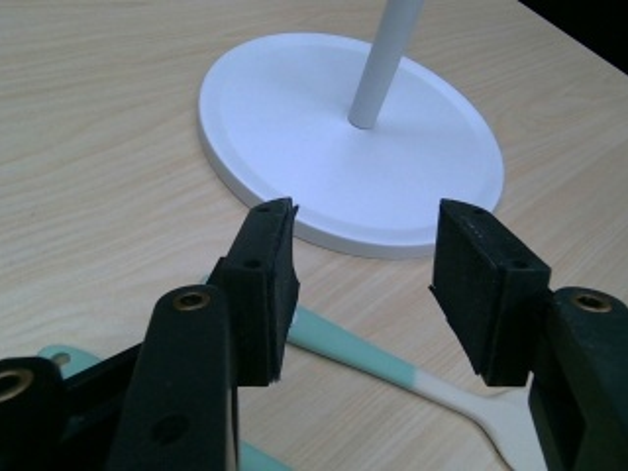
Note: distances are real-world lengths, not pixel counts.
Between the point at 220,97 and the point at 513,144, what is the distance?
227 mm

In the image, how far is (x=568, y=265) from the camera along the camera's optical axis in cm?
26.3

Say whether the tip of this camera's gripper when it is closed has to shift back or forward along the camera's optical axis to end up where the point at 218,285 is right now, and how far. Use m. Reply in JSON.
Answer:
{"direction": "back", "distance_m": 0.029}

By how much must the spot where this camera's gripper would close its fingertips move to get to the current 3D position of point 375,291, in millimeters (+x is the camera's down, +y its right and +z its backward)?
(27, 16, -110)

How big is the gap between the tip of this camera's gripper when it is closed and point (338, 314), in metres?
0.10

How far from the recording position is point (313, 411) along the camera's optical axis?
17.8 cm

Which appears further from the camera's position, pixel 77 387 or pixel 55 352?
pixel 55 352

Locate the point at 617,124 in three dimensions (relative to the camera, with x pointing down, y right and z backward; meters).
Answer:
(-0.108, 0.295, -0.396)

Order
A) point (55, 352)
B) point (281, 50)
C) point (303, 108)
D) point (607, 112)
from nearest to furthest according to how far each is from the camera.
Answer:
point (55, 352)
point (303, 108)
point (281, 50)
point (607, 112)

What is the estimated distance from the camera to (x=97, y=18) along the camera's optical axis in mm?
309

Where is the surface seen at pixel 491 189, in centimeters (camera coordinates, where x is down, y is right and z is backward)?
(-3.0, 11.7, -27.5)

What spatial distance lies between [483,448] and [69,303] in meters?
0.19

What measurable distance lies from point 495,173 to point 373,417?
18.7cm

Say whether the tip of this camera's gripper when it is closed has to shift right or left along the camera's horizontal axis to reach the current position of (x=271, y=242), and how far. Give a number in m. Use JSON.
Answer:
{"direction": "left", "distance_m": 0.025}

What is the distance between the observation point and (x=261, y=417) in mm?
173

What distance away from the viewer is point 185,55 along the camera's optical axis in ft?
1.00

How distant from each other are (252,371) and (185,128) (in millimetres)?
211

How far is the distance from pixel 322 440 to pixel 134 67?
0.26 meters

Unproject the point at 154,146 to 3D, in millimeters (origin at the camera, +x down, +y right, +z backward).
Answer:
(-51, -91, -248)

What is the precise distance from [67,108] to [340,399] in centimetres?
22.0

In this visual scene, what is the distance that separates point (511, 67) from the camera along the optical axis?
416mm

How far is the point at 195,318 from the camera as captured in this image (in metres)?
0.07

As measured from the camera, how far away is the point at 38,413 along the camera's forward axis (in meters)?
0.06

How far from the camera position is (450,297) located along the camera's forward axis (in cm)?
9.9

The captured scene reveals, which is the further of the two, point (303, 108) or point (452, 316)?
point (303, 108)

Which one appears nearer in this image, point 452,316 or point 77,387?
point 77,387

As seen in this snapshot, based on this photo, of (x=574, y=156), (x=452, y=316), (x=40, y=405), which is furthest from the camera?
(x=574, y=156)
